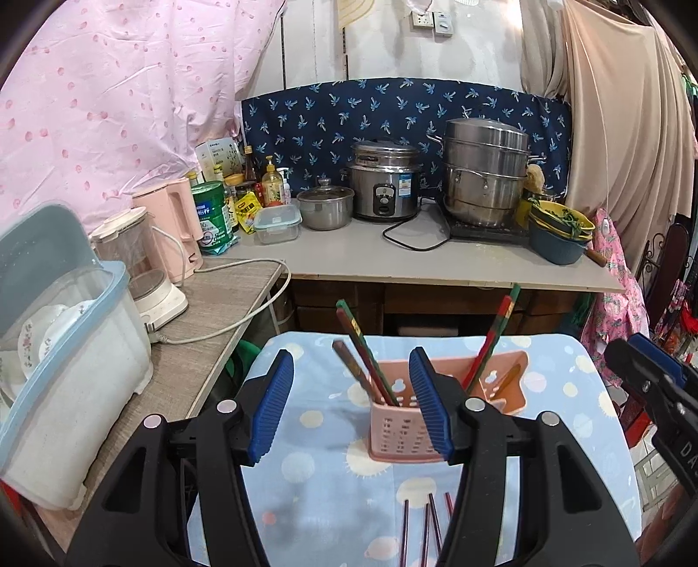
**Question:** Which one's nearer, the spot at pixel 565,348 or the spot at pixel 365,332?
**Answer:** the spot at pixel 565,348

**Question:** Figure out whether the spot at pixel 175,370 or the spot at pixel 354,69 is nearer the camera.
**Answer:** the spot at pixel 175,370

**Question:** Determine the distance from the spot at pixel 365,332 to the spot at pixel 354,69.
**Answer:** 110.1 cm

